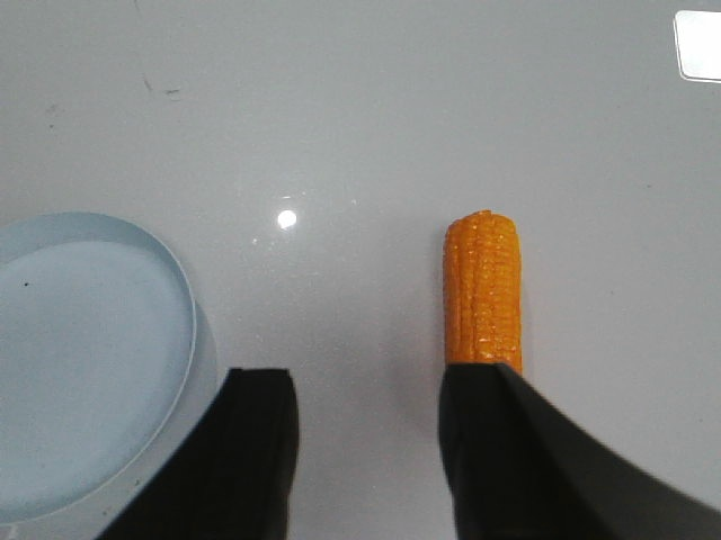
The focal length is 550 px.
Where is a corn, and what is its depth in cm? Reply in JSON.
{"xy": [481, 253], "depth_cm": 30.5}
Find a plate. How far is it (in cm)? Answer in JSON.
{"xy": [98, 308], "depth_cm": 34.8}
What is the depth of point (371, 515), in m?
0.289
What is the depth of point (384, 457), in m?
0.301
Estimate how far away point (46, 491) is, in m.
0.301
